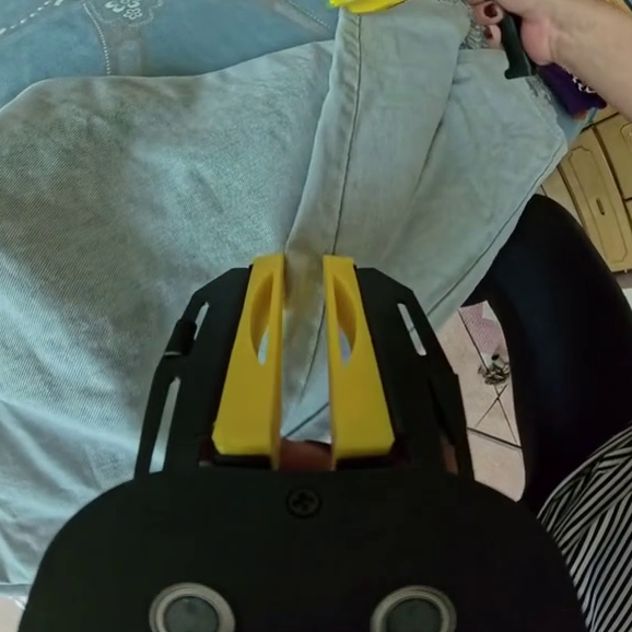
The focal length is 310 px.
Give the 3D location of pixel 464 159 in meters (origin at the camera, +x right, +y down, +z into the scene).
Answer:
(0.161, -0.162, 0.280)

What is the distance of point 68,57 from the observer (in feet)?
0.507

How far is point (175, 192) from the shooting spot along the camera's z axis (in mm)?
171

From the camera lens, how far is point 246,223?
0.621ft

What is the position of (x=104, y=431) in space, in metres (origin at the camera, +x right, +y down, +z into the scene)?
(-0.120, 0.071, 0.148)

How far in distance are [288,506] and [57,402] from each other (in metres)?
0.161

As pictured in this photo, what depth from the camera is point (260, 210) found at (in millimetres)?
192

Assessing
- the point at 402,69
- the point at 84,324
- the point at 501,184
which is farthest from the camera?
the point at 501,184

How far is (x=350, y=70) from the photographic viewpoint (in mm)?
218

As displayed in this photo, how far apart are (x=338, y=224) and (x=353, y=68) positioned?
16.0cm

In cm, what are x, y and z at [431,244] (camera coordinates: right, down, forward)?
(10.3, -6.1, 25.7)

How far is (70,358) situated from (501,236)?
397mm

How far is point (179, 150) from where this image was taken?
0.172m

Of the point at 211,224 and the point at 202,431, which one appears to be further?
the point at 211,224

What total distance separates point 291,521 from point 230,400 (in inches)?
1.30

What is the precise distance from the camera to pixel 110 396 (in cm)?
14.4

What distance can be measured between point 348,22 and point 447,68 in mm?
129

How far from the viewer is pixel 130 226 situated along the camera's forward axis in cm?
15.6

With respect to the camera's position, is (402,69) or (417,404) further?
(402,69)

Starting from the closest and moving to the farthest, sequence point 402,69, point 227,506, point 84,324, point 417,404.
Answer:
point 227,506 → point 417,404 → point 84,324 → point 402,69

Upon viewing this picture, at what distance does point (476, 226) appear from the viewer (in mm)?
287

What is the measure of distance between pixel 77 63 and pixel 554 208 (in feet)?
2.115

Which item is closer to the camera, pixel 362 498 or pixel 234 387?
pixel 362 498
